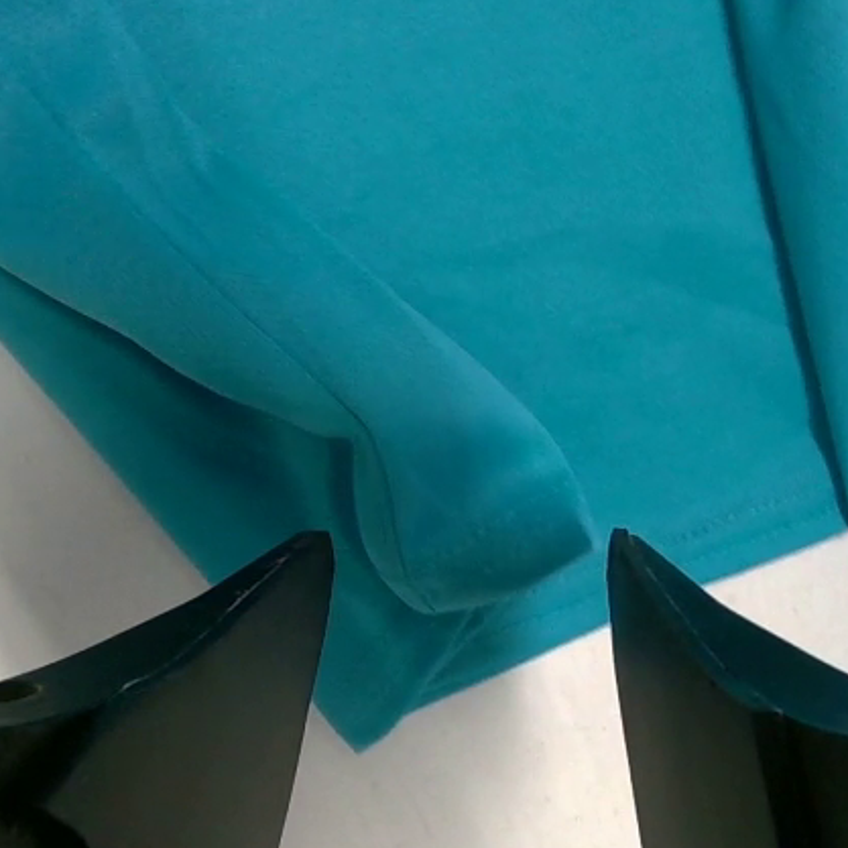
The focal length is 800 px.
**How far forward of the tool tip is the teal cloth seen at 470,267, along the tool axis in inches?**
2.5

